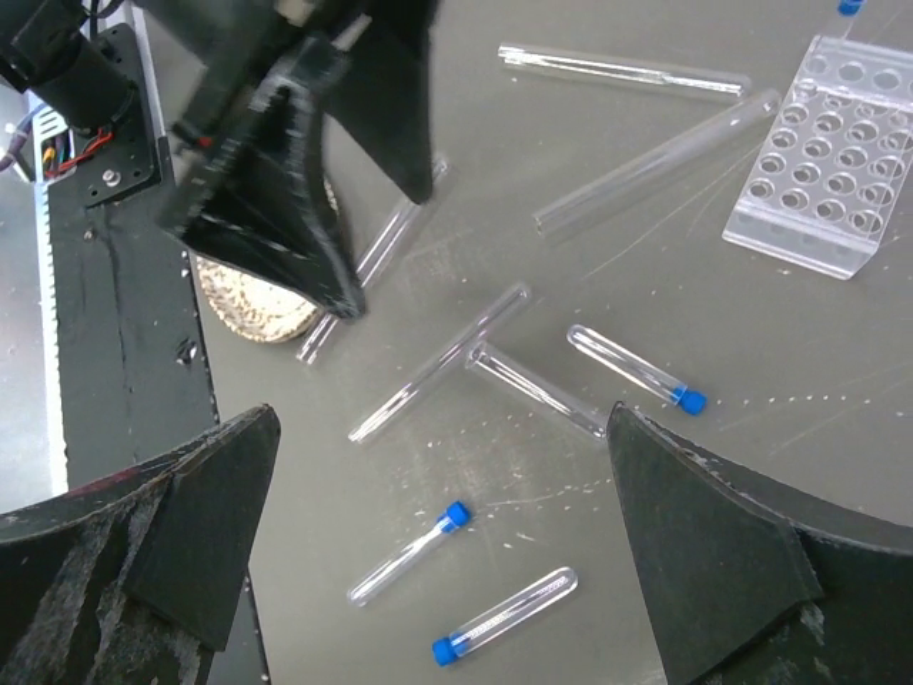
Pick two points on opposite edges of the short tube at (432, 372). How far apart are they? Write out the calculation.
True size: about 14.9 cm
Edge pixels: (355, 441), (528, 288)
Size in the image = sqrt((528 - 355)^2 + (441 - 288)^2) = 231 px
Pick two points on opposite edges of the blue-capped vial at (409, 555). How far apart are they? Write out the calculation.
True size: about 8.8 cm
Edge pixels: (353, 603), (466, 507)
Size in the image = sqrt((466 - 353)^2 + (603 - 507)^2) = 148 px
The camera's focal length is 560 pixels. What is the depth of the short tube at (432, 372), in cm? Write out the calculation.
Depth = focal length * true size / size in the image = 560 * 14.9 / 231 = 36.1 cm
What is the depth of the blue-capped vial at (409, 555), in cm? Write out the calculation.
Depth = focal length * true size / size in the image = 560 * 8.8 / 148 = 33.3 cm
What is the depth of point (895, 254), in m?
0.326
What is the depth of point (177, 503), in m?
0.095
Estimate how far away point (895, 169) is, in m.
0.312
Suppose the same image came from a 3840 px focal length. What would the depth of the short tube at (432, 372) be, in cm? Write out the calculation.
Depth = focal length * true size / size in the image = 3840 * 14.9 / 231 = 247.7 cm
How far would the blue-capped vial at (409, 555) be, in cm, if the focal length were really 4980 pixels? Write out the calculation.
Depth = focal length * true size / size in the image = 4980 * 8.8 / 148 = 296.1 cm
